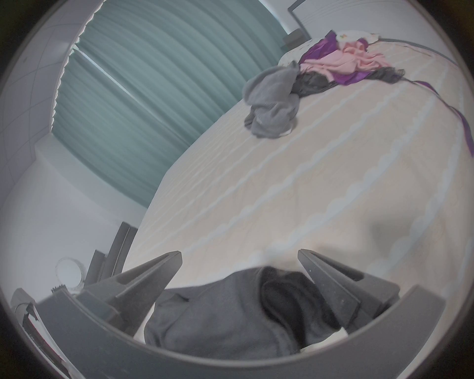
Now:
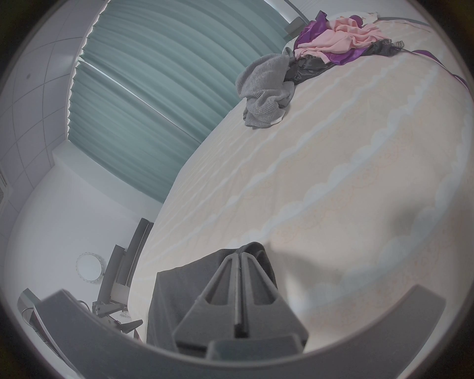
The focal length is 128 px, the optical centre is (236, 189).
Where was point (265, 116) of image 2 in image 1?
[276, 127]
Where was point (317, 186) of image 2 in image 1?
[338, 200]
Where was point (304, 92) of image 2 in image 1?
[310, 108]
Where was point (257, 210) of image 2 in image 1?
[279, 221]
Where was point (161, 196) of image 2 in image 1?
[144, 199]
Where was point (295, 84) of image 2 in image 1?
[299, 97]
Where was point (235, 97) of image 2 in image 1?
[227, 102]
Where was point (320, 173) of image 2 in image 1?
[339, 189]
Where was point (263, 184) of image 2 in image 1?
[282, 195]
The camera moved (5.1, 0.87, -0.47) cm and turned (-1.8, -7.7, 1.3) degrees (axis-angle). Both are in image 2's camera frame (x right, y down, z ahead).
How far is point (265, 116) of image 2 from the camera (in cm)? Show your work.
In image 1: (276, 127)
Lens distortion: too large to triangulate
Estimated depth ≈ 22.6 cm
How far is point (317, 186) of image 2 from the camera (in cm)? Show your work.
In image 1: (338, 200)
Lens distortion: too large to triangulate
Estimated depth ≈ 10.7 cm
